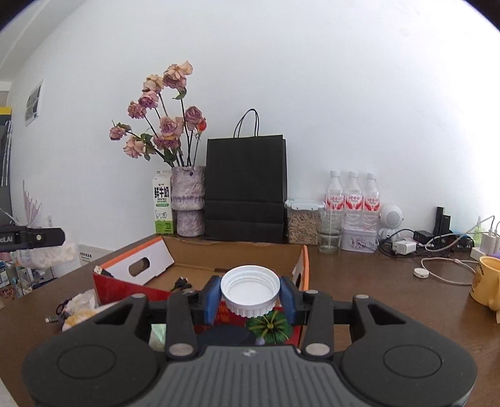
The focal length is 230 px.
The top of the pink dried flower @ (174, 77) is fifty-one centimetres above the tabletop.
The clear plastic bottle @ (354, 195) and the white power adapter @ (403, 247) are twenty-two centimetres apart.
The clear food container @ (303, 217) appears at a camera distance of sixty-seven centimetres.
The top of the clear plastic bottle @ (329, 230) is twenty centimetres above the tabletop.
